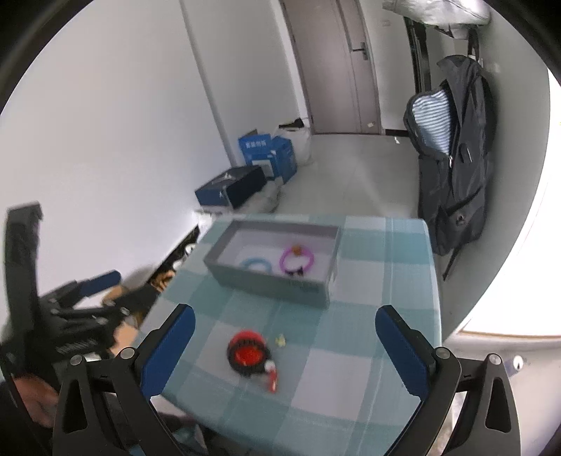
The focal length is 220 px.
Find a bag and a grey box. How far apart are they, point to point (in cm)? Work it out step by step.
Bag: pixel (451, 122), depth ≈ 29.7 cm
Grey box: pixel (246, 238), depth ≈ 37.7 cm
Difference in the image plane ≈ 47.7 cm
Depth difference = 37.7 − 29.7 = 8.0 cm
Total distance = √(difference in the image plane² + depth difference²) = √(47.7² + 8.0²) = 48.4 cm
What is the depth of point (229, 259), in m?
0.36
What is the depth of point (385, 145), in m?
1.74
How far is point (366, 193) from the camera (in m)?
1.20
